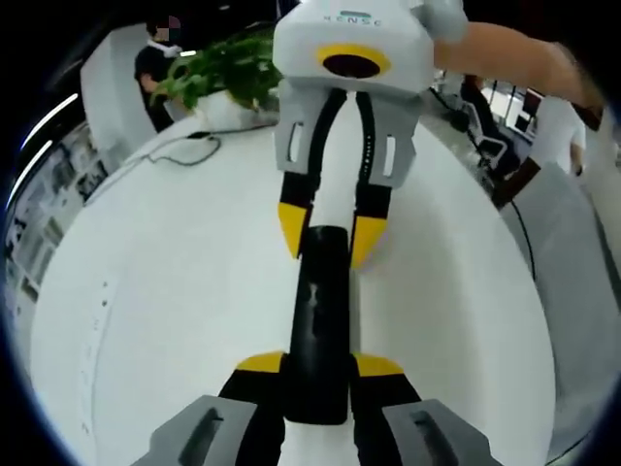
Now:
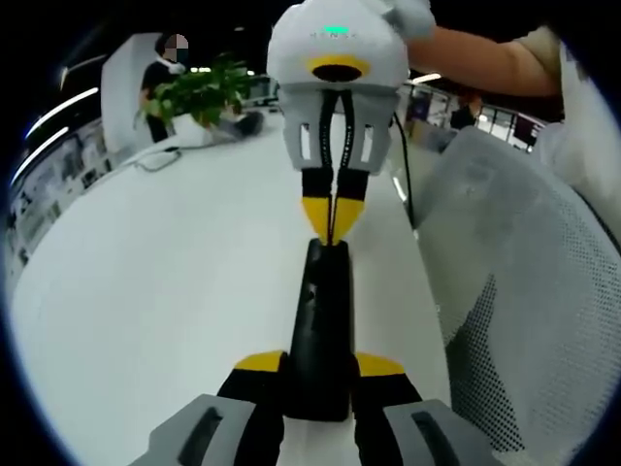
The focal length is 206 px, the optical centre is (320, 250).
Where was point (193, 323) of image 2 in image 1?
[444, 372]
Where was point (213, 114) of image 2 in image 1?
[260, 90]
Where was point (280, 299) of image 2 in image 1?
[487, 323]
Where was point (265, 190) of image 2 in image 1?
[401, 200]
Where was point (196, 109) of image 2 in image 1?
[236, 84]
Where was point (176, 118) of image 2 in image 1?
[204, 98]
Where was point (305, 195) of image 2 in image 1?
moved
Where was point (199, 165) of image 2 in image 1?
[267, 155]
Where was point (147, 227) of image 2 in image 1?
[268, 263]
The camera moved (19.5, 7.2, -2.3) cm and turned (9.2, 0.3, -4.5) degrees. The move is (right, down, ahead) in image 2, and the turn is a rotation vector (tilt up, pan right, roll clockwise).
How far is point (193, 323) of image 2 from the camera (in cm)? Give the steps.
In image 1: (444, 372)
Lens distortion: too large to triangulate
Depth ≈ 13.2 cm
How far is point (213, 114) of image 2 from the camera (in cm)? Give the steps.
In image 1: (260, 90)
Lens distortion: too large to triangulate
Depth ≈ 44.7 cm
